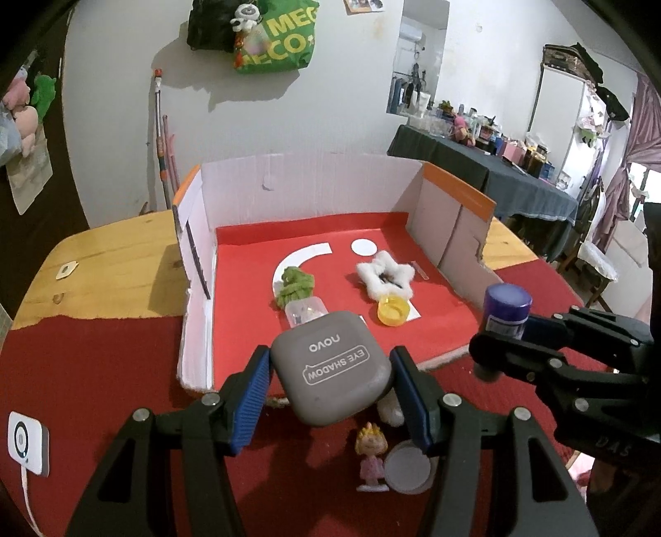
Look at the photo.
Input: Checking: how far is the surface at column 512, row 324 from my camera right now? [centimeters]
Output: 10.1 centimeters or so.
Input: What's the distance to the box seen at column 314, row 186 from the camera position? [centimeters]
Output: The depth is 28.2 centimeters.
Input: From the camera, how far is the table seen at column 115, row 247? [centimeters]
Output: Maybe 28.8 centimeters.
